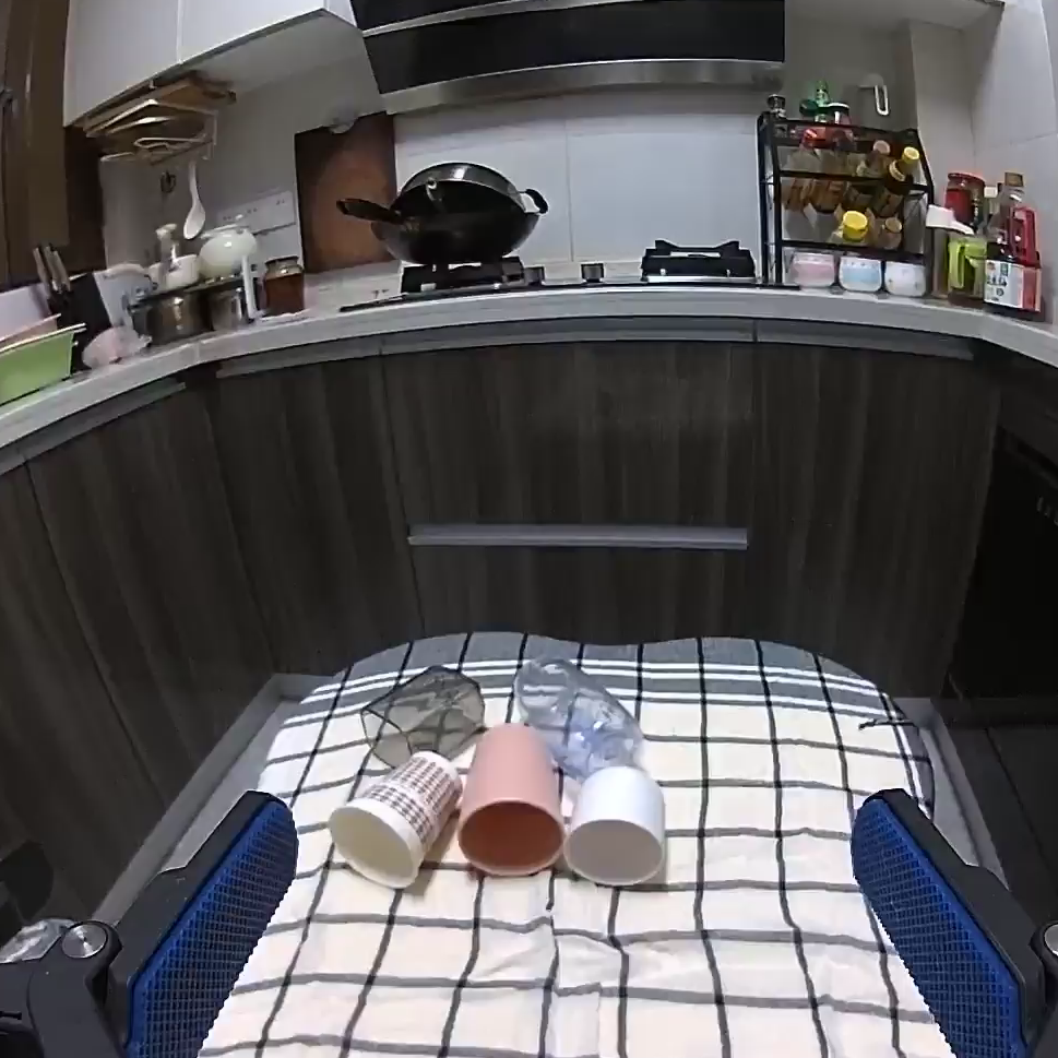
[INFO] the white cup near (620, 811) real width: 61 millimeters
[INFO] the white cup near (620, 811) to the pink cup near (511, 817) dist: 87 millimeters
[INFO] the pink cup near (511, 817) width (real): 67 millimeters
[INFO] the white cup near (620, 811) depth estimate: 422 millimeters
[INFO] the pink cup near (511, 817) depth: 462 millimeters
